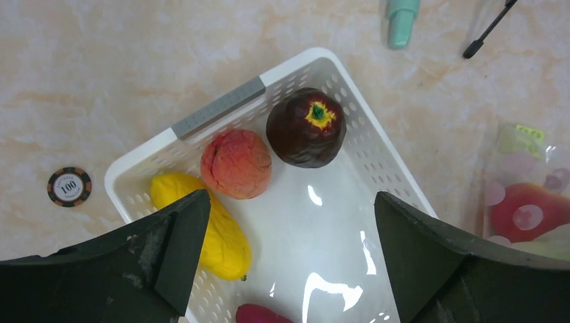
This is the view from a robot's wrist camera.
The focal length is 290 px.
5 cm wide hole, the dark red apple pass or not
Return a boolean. false
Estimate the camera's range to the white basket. about 23.7 cm
